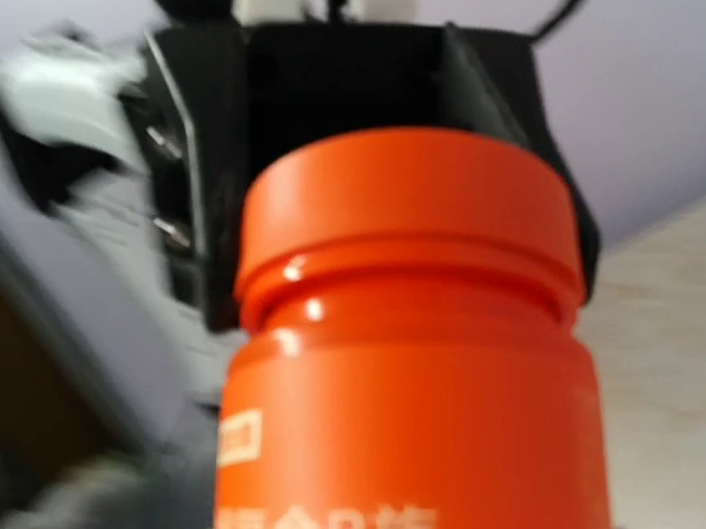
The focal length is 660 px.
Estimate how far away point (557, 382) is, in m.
0.07
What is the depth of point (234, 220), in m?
0.10
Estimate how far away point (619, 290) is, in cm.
66.4
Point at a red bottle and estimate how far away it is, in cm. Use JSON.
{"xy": [413, 386], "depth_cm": 6.4}
